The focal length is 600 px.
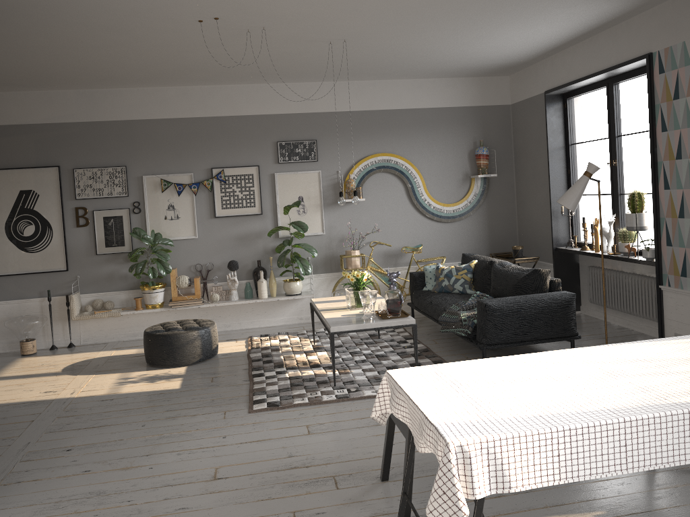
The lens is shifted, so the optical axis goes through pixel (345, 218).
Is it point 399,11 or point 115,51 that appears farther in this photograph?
point 115,51

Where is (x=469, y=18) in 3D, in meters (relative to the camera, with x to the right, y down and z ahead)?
(1.06, -1.70, 5.08)

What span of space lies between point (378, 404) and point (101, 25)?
3.69m

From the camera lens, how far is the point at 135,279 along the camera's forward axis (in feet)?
23.4

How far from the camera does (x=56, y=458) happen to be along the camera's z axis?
150 inches

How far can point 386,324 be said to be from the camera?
4887 mm

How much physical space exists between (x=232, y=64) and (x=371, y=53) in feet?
4.79

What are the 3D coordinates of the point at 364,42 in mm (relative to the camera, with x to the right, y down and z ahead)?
(182, -1665, 5664)

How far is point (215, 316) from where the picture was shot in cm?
731

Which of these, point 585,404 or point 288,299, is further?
point 288,299

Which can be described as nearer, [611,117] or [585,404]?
[585,404]

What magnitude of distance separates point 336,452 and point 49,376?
351 cm

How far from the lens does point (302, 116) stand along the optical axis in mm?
7429

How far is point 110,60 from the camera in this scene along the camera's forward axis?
5.71 meters

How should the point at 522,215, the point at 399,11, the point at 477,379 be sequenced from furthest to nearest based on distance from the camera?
the point at 522,215
the point at 399,11
the point at 477,379

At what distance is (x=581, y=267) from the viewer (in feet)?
22.9

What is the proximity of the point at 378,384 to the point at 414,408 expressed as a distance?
8.89ft

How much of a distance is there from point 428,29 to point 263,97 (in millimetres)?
2658

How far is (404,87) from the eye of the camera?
764cm

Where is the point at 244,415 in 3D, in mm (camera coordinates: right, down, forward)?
(-735, 1449, 4376)

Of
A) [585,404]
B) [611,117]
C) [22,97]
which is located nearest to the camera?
[585,404]

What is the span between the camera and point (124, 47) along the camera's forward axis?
17.4ft

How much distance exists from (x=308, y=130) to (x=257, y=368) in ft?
10.4
